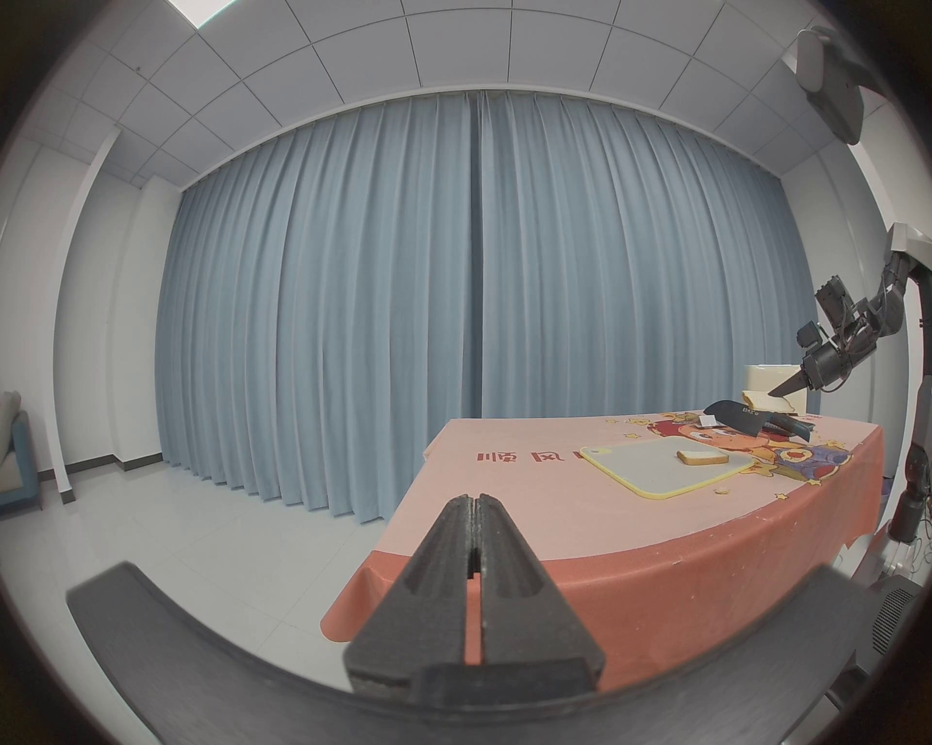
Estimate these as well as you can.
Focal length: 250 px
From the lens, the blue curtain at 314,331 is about 1.302 m away.
